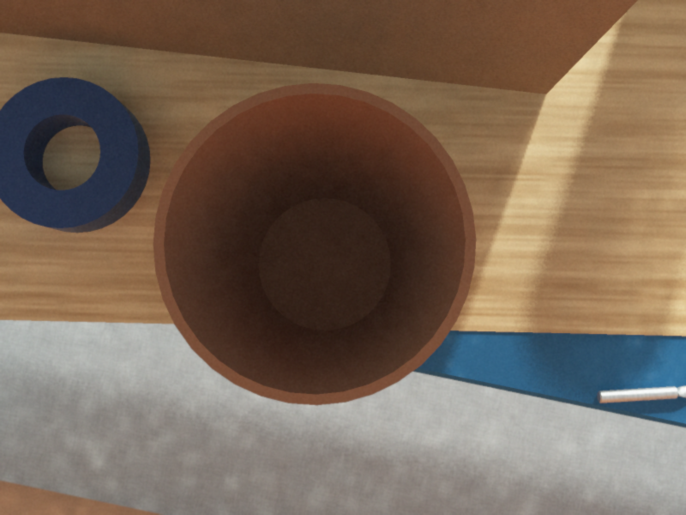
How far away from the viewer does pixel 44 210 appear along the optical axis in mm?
298

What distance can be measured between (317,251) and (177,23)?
109mm

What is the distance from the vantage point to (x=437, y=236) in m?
0.230

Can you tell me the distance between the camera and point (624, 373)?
31.3 centimetres

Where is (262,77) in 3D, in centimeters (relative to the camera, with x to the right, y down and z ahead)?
(-3.6, -8.0, 32.1)

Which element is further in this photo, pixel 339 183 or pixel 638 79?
pixel 638 79

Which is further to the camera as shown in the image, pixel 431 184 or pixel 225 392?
pixel 225 392

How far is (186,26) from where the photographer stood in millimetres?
287

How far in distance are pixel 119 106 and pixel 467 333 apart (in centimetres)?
17.7

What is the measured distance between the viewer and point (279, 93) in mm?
204

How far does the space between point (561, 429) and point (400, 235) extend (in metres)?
0.821

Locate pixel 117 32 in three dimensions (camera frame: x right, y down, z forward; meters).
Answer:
(-0.095, -0.095, 0.304)

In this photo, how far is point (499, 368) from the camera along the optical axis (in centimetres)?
31.3

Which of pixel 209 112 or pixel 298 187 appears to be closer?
pixel 298 187

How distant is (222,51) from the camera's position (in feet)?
1.025

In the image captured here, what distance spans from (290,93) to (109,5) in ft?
0.377

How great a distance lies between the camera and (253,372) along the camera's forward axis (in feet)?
0.680
